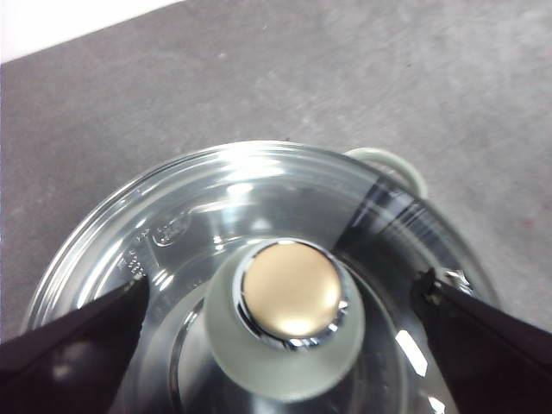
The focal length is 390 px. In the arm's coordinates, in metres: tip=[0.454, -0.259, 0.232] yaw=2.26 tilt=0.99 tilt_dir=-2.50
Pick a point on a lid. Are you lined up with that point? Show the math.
Lid: at (282, 252)
Where the gripper would land, going straight down: (277, 313)
Error right in the picture ≈ 0.001 m
Error up in the picture ≈ 0.026 m
Picture right, in the arm's axes = (cos(yaw), sin(yaw)) = (cos(2.26), sin(2.26)) = (-0.636, 0.772)
Picture up, in the arm's axes = (-sin(yaw), cos(yaw)) = (-0.772, -0.636)
Move = error right × picture right + error up × picture up = 0.001 × (-0.636, 0.772) + 0.026 × (-0.772, -0.636) = (-0.021, -0.016) m
Goal = tip + move = (0.454, -0.259) + (-0.021, -0.016) = (0.433, -0.275) m
Distance to move = √((-0.021)² + (-0.016)²) = 0.026 m
Lined up (within 0.02 m)? 0.026 ≥ 0.02, so no
